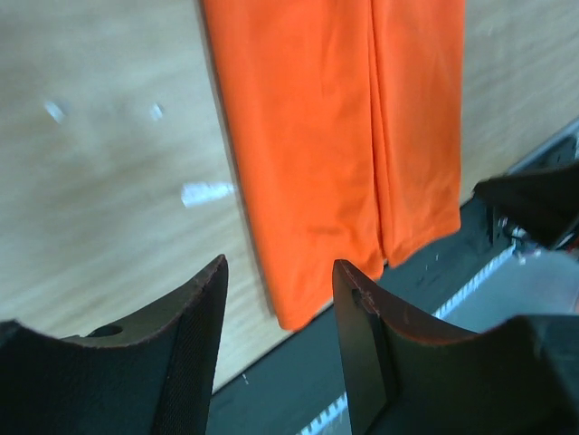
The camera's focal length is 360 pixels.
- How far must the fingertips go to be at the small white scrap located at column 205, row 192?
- I estimate 91 mm.
